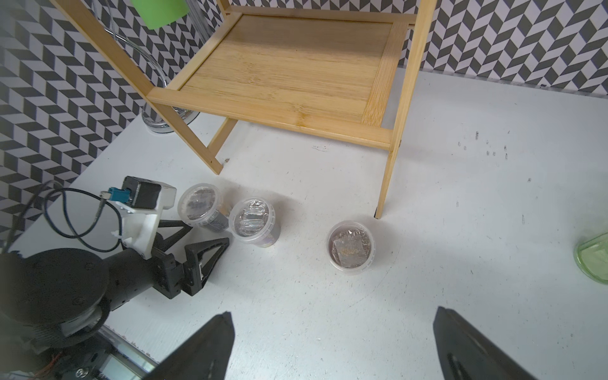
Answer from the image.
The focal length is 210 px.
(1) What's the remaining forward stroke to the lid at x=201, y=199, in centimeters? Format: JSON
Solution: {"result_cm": 23.9}
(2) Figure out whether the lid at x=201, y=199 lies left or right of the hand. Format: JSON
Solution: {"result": "left"}
